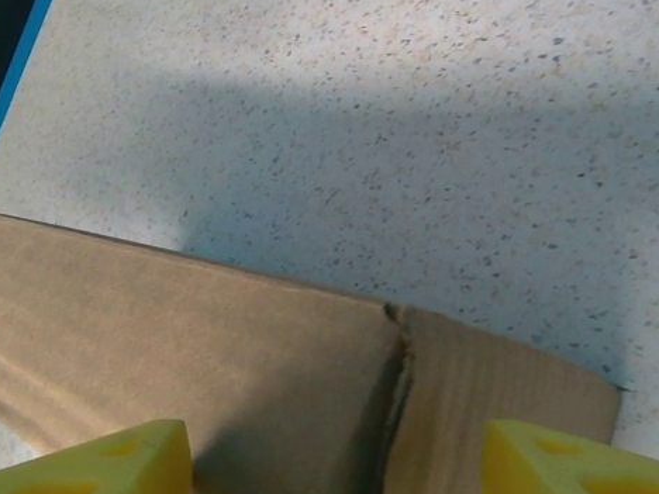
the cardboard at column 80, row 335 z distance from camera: 14.1 cm
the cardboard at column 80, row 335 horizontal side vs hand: left
